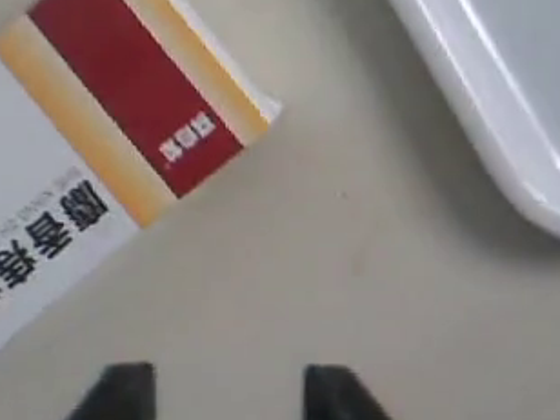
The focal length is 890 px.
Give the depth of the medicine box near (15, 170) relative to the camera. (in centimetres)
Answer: I'd estimate 21.7 centimetres.
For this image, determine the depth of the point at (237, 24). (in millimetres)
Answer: 238 millimetres from the camera.
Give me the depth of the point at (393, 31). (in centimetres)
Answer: It's roughly 23.6 centimetres from the lens.
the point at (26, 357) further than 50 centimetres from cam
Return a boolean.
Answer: False
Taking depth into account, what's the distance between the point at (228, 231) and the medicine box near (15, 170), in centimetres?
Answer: roughly 6.1 centimetres
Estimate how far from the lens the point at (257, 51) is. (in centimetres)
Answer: Looks like 23.9 centimetres.
